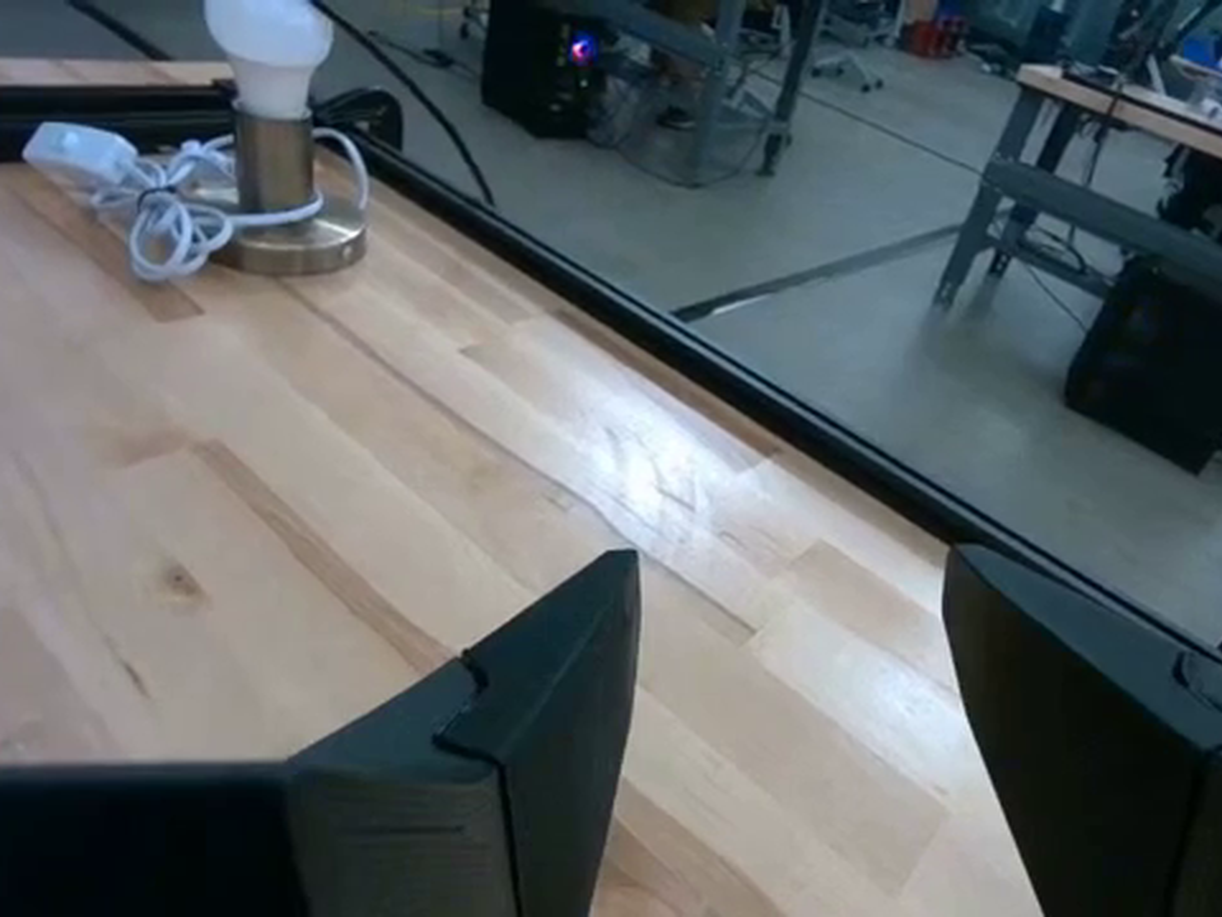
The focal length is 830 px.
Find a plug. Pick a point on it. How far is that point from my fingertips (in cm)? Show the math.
Where the fingertips would meet: pixel (813, 595), depth: about 10.9 cm
Plug: pixel (82, 154), depth: about 44.6 cm
Ahead = object depth - fingertip depth = 44.6 - 10.9 = 33.7 cm
Right of the fingertips: about -36.4 cm
Down from the fingertips: about -18.1 cm
Total distance = sqrt(ahead^2 + right^2 + down^2) = sqrt(33.7^2 + (-36.4)^2 + (-18.1)^2) = 52.8 cm
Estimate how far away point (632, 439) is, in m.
0.42
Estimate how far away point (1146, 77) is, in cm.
244.0
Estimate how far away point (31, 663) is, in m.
0.25
